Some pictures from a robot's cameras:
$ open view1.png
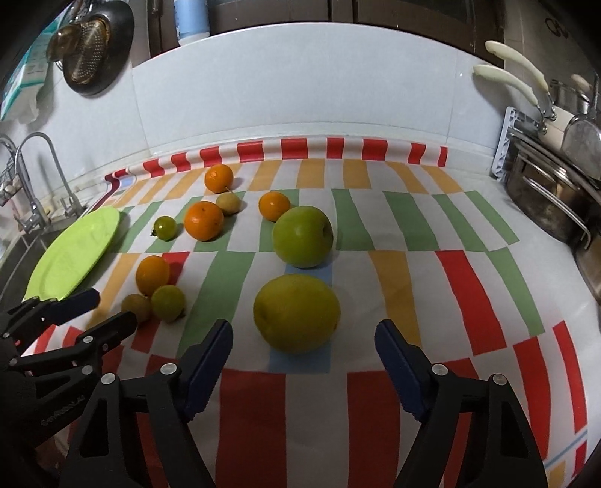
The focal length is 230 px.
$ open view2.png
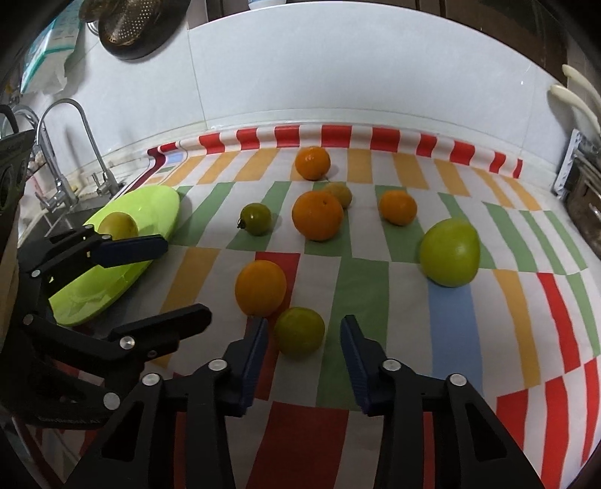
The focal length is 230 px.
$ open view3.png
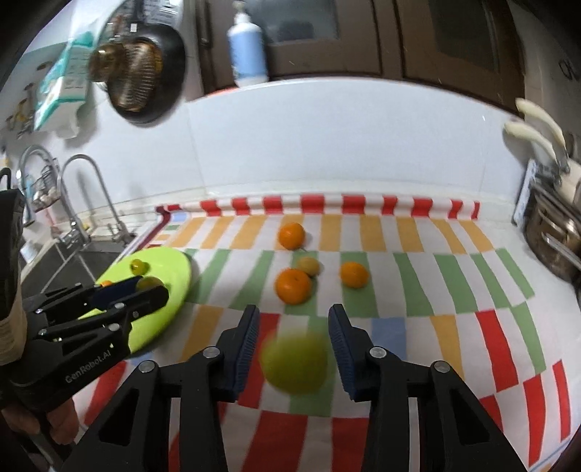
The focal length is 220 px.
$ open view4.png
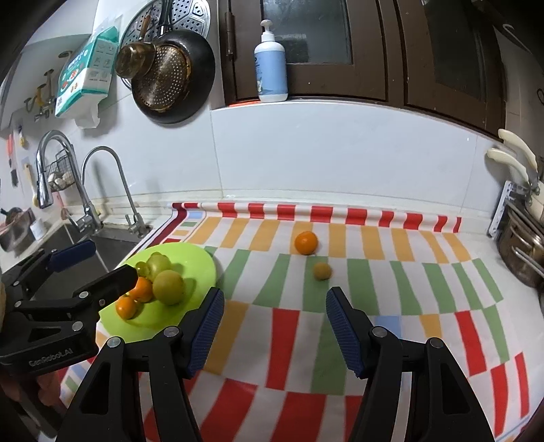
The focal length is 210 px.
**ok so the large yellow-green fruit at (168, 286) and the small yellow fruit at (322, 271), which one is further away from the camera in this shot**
the small yellow fruit

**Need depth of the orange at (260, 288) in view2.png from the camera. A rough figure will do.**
134 mm

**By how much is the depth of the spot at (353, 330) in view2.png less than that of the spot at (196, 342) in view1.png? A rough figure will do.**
41 mm

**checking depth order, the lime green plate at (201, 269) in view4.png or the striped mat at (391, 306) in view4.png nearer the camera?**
the striped mat

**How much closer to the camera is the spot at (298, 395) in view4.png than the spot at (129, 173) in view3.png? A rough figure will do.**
262 mm

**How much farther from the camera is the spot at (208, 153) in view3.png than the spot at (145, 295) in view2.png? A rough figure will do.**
225 mm

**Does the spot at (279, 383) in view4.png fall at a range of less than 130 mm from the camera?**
no

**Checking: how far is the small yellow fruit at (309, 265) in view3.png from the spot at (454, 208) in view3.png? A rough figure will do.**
323 mm

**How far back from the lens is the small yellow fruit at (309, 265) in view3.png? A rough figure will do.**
280 mm

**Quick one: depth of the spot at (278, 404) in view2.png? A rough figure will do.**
109 mm

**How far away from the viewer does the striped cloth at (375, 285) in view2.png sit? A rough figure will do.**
158 mm

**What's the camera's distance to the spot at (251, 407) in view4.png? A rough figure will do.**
159 mm

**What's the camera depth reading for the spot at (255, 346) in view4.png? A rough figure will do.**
224 mm

